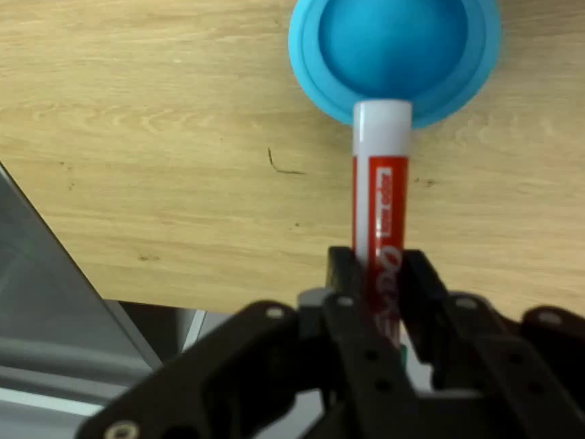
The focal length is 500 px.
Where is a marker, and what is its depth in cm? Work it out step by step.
Pixel: (382, 115)
Endpoints: (352, 221), (404, 224)
Size in the image = sqrt((404 - 352)**2 + (224 - 221)**2) = 52 px
True size ~ 1.6 cm
Depth = focal length * true size / size in the image = 500 * 1.6 / 52 = 15.4 cm
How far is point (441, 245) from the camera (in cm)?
44.7
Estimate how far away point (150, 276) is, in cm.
59.3
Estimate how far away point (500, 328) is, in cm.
11.7
